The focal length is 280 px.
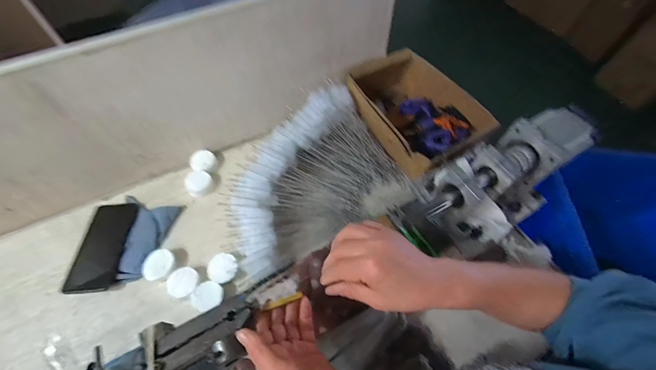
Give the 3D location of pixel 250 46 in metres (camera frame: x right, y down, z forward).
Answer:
(-0.133, -0.237, 0.489)

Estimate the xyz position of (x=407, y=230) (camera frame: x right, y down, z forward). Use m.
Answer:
(0.138, 0.079, 0.493)

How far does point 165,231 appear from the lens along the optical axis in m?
0.514

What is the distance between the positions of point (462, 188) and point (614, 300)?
0.184 meters

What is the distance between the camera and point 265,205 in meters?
0.487

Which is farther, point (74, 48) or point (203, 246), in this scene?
point (203, 246)

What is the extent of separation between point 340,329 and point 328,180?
10.23 inches

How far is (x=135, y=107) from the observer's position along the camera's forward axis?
1.549ft

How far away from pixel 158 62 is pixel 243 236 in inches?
12.13

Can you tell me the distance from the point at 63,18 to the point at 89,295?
89.42 inches

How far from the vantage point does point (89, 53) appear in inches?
15.63

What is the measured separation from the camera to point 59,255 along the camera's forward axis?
49.1 cm

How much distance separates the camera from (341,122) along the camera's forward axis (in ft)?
1.907

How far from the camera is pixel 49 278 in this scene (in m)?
0.471

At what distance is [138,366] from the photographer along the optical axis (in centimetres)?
28.7

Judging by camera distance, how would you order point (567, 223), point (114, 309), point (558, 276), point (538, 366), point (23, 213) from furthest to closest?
point (567, 223)
point (23, 213)
point (114, 309)
point (558, 276)
point (538, 366)

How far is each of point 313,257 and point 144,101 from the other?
0.380 metres

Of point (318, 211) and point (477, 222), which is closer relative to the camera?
point (477, 222)

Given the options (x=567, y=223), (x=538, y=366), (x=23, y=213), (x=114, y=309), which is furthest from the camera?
(x=567, y=223)

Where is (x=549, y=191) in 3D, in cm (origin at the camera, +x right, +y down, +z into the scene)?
(46.0, 1.3, 59.0)

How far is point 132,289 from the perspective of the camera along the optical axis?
0.477 meters

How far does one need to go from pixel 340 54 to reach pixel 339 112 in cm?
14.5

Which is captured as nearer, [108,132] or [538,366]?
[538,366]
